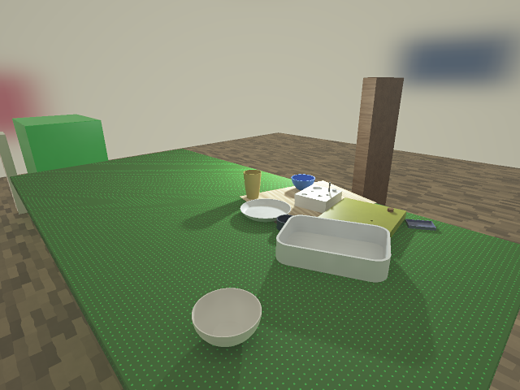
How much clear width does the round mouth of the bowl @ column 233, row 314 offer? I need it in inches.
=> 4.8 inches
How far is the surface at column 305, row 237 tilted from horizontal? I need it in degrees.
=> 0 degrees
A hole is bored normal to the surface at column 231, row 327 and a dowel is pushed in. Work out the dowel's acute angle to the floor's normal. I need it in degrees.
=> 0 degrees
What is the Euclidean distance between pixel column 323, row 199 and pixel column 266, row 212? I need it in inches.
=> 8.2 inches
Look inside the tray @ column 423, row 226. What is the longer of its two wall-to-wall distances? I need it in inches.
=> 3.0 inches
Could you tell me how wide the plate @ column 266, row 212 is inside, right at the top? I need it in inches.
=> 6.8 inches
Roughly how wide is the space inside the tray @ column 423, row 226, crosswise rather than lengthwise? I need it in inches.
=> 1.8 inches
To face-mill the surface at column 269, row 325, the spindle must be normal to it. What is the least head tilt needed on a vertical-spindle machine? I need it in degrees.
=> 0 degrees
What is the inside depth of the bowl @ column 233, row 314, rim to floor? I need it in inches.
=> 2.0 inches
